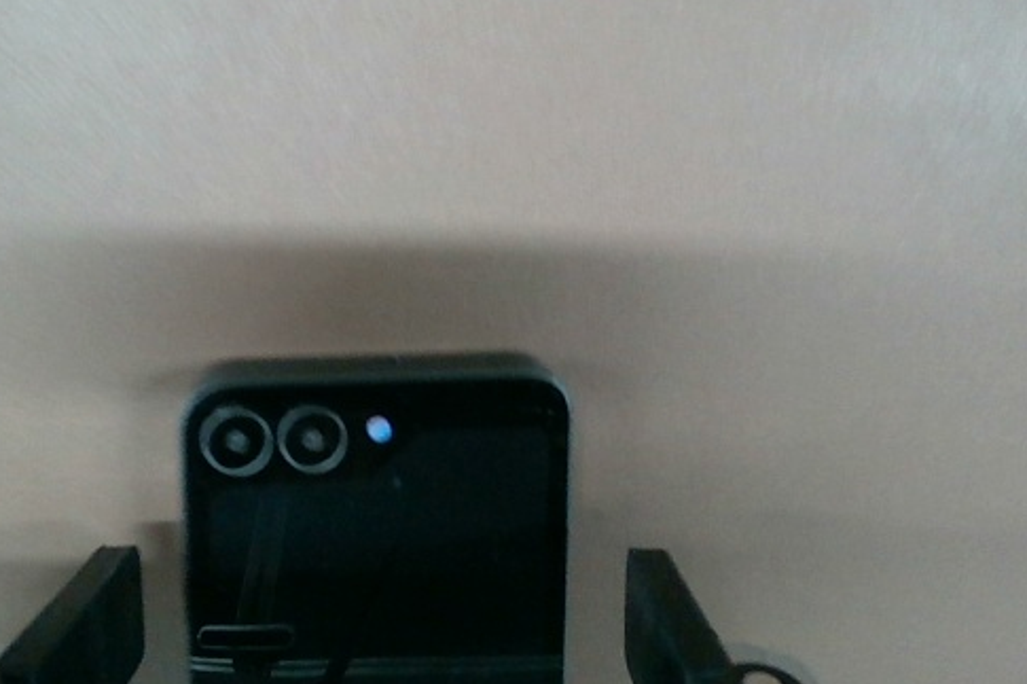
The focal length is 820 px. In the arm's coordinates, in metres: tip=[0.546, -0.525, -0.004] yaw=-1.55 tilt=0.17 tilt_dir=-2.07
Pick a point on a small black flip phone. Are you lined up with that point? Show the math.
Small black flip phone: at (377, 471)
Where the gripper would land: (384, 567)
Gap right in the picture ≈ -0.001 m
Gap up in the picture ≈ 0.026 m
Picture right, in the arm's axes = (cos(yaw), sin(yaw)) = (cos(-1.55), sin(-1.55)) = (0.021, -1.000)
Picture up, in the arm's axes = (-sin(yaw), cos(yaw)) = (1.000, 0.021)
Move = gap right × picture right + gap up × picture up = -0.001 × (0.021, -1.000) + 0.026 × (1.000, 0.021) = (0.026, 0.002) m
Goal = tip + move = (0.546, -0.525) + (0.026, 0.002) = (0.572, -0.523) m
Distance to move = √(0.026² + 0.002²) = 0.026 m
Lined up (within 0.02 m)? 0.026 ≥ 0.02, so no
